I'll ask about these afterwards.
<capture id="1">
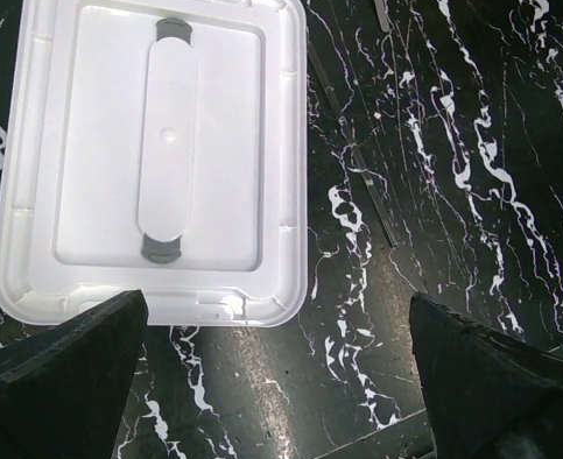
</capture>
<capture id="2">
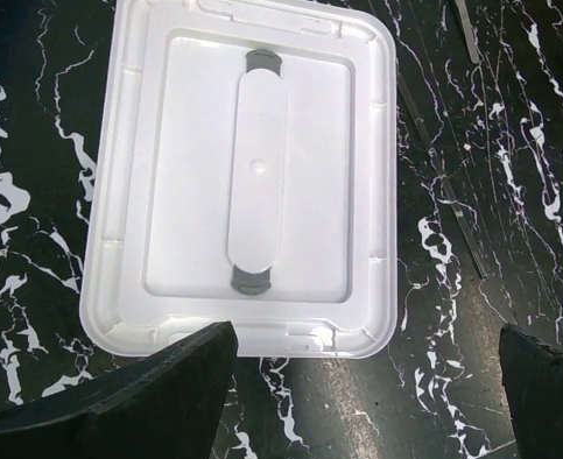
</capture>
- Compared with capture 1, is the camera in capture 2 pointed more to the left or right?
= left
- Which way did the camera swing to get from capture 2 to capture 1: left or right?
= right
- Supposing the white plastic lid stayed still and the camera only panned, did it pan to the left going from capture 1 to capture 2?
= yes
